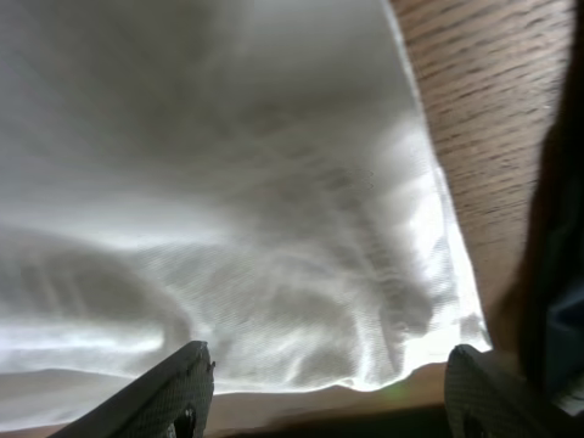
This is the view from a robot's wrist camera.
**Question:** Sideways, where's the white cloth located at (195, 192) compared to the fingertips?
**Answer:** Left 3 centimeters.

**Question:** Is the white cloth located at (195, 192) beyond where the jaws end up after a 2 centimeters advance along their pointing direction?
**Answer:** Nope.

